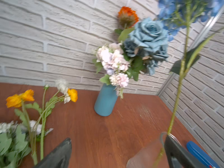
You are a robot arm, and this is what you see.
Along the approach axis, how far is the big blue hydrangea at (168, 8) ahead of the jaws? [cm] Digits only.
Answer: 25.0
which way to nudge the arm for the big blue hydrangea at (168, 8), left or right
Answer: right
